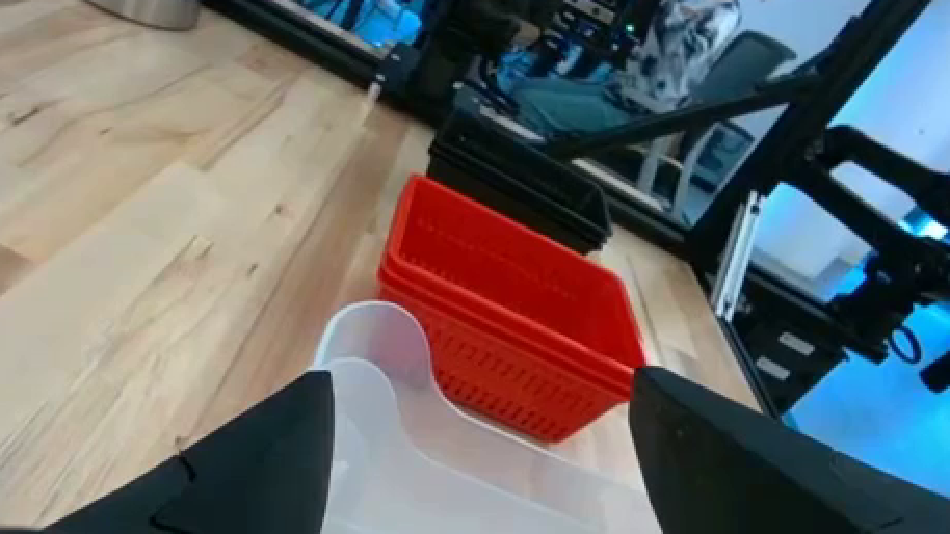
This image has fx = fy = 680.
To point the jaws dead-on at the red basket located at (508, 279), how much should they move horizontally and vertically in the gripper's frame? right: 4.6 cm, down: 9.3 cm
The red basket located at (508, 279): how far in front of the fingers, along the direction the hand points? 31.8 cm
